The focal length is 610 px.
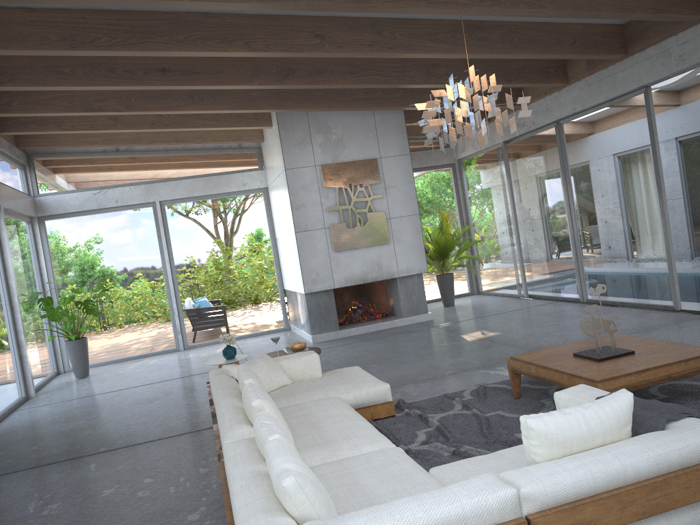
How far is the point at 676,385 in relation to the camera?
453 centimetres

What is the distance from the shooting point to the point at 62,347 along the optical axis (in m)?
10.3

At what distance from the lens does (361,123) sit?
9493 mm

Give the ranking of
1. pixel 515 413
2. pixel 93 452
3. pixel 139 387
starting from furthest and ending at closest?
pixel 139 387, pixel 93 452, pixel 515 413

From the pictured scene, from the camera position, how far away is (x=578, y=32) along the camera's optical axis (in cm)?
710

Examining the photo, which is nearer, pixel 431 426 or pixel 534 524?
pixel 534 524

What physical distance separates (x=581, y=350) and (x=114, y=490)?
11.6ft

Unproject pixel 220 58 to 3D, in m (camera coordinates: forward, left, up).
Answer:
(7.19, 1.54, 2.42)

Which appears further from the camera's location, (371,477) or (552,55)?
(552,55)

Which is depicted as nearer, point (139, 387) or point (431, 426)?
point (431, 426)

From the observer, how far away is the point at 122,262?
10.6 m

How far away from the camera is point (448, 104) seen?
4.16 m

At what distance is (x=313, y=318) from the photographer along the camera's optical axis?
9411 millimetres

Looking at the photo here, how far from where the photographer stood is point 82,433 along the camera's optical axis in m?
5.95

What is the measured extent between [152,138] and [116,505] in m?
7.49

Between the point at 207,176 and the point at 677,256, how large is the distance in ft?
31.6

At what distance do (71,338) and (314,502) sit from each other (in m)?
8.05

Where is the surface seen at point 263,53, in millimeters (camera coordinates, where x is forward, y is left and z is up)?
(6193, 883, 2133)

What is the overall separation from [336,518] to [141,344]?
9367 millimetres

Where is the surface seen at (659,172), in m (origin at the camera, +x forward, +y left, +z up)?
(7.29, -3.72, 1.08)

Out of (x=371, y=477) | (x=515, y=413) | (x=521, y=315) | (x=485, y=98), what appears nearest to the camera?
(x=371, y=477)

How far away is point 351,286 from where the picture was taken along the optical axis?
11.6m

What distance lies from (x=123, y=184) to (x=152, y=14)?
522 centimetres
